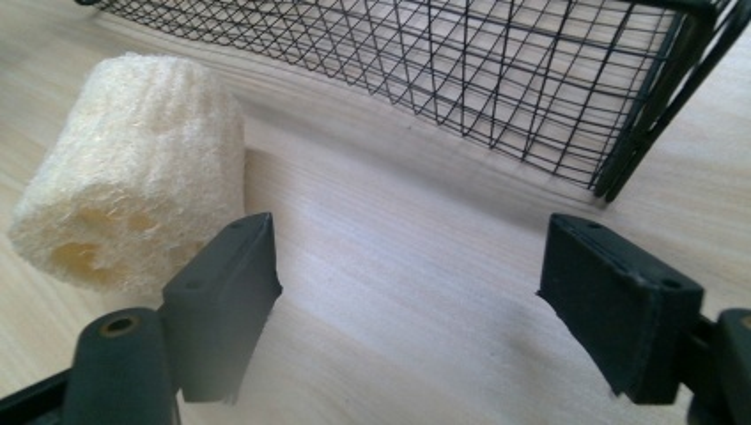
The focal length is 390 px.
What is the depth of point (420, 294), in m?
0.138
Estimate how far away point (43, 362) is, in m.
0.153
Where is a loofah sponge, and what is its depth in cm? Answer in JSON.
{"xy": [131, 199], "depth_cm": 10.8}
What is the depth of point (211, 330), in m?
0.066
